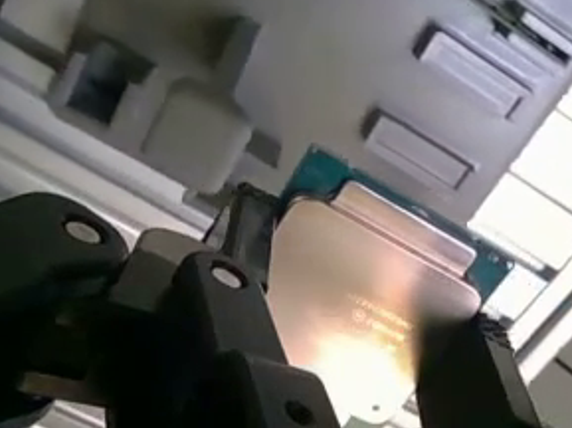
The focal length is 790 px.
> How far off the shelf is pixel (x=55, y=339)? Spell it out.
three hundred one millimetres
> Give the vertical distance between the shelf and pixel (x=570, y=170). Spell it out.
zero millimetres
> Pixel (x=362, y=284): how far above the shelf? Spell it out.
two hundred sixty-one millimetres
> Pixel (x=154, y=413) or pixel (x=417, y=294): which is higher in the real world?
pixel (x=154, y=413)
